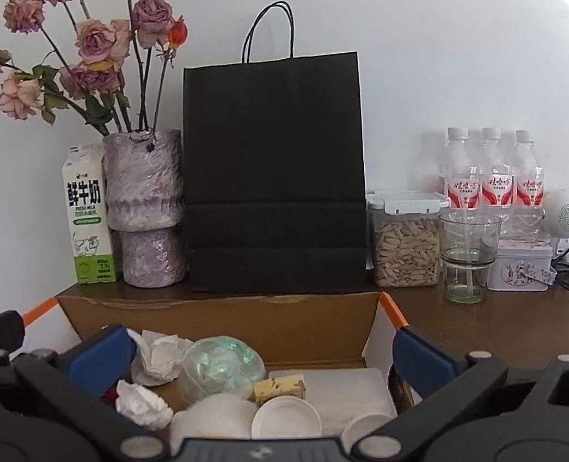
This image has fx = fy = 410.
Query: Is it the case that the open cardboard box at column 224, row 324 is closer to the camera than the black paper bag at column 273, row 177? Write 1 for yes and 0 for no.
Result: 1
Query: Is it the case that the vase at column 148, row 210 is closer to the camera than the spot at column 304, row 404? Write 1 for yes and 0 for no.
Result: 0
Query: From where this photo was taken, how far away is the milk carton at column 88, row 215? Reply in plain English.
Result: The milk carton at column 88, row 215 has a depth from the camera of 24 inches.
